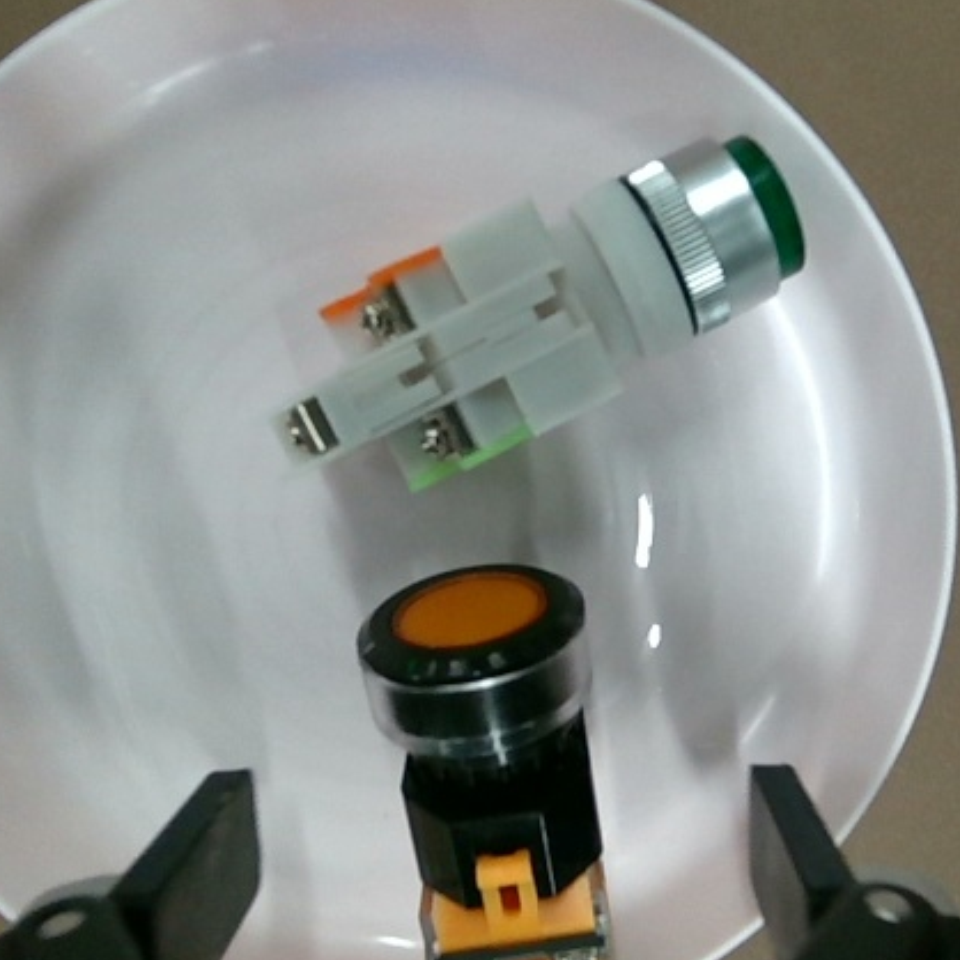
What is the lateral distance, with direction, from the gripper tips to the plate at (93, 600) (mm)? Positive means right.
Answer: -74
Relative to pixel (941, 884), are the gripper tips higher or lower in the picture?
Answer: higher
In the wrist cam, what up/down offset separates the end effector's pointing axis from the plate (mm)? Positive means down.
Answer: -36
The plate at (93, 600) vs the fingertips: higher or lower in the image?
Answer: higher
